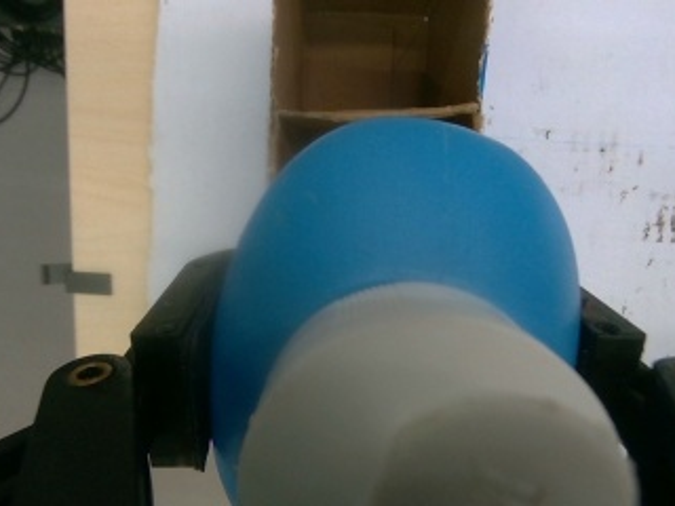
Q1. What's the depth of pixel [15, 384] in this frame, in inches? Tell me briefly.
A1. Pixel [15, 384] is at a depth of 44.0 in.

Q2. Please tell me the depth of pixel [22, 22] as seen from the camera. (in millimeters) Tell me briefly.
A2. The estimated depth of pixel [22, 22] from the camera is 957 mm.

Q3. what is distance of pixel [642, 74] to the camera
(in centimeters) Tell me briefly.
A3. The z-distance from the camera to pixel [642, 74] is 36.7 cm.

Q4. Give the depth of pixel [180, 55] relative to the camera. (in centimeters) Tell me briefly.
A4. Along the camera's viewing axis, pixel [180, 55] is 37.9 cm out.

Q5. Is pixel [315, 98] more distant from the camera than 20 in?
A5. no

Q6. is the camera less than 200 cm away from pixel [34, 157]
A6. yes

